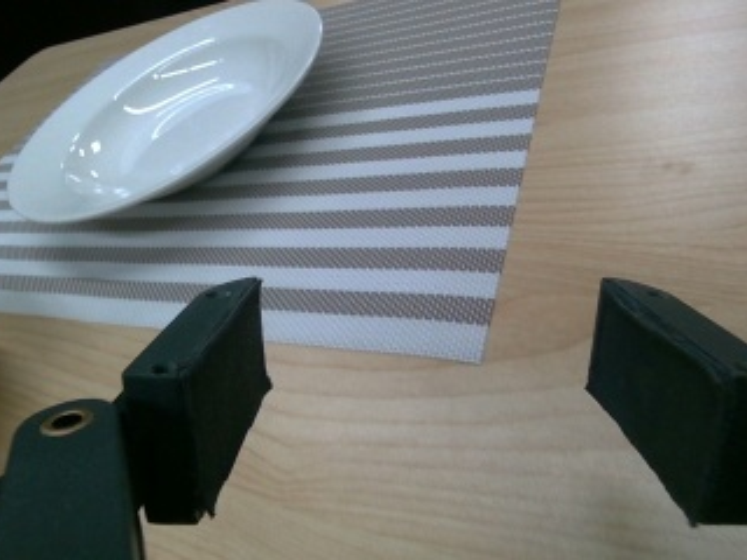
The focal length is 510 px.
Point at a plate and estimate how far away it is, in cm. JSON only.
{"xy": [166, 115], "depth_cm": 35.7}
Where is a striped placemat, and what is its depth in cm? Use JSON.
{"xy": [358, 211], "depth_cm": 23.3}
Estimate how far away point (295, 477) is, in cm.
16.3
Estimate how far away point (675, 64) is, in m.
0.222
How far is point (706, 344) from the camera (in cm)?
7.1
